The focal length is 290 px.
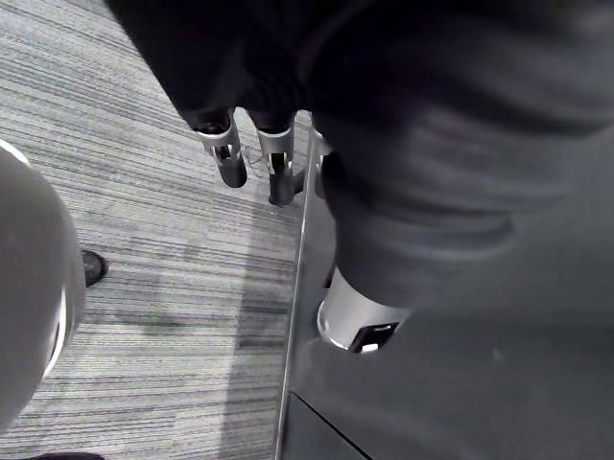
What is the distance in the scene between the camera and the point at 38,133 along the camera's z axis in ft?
1.50

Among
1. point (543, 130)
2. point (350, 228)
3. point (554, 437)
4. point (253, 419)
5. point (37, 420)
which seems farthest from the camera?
point (253, 419)

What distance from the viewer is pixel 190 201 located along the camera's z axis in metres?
0.55

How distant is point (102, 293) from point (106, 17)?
1.598 feet

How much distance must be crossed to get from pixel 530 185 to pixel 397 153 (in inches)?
1.19

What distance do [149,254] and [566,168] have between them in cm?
57.2

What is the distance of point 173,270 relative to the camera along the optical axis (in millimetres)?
533

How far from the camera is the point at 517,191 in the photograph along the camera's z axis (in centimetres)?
6.4

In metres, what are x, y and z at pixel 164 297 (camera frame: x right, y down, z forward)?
(-0.270, 0.104, 0.524)

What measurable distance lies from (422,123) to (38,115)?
0.63 metres

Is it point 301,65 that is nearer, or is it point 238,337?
point 301,65

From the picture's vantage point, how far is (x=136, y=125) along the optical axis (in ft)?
1.70

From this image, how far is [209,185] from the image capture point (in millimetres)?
570

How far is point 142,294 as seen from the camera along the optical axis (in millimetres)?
508

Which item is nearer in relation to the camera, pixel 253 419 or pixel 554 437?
pixel 554 437

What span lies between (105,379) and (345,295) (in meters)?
0.57

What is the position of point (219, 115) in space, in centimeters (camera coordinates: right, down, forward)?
(-3.4, -4.5, 10.4)

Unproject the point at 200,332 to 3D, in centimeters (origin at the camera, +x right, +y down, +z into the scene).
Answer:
(-21.5, 17.4, 54.8)

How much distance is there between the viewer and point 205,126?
0.12m

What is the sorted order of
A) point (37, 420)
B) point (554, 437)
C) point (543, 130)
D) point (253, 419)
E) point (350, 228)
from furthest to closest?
point (253, 419) > point (37, 420) > point (554, 437) > point (350, 228) > point (543, 130)

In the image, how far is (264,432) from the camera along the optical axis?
60.0 centimetres

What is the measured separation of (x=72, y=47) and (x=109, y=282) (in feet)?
1.32

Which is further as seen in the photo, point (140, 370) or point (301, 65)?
point (140, 370)
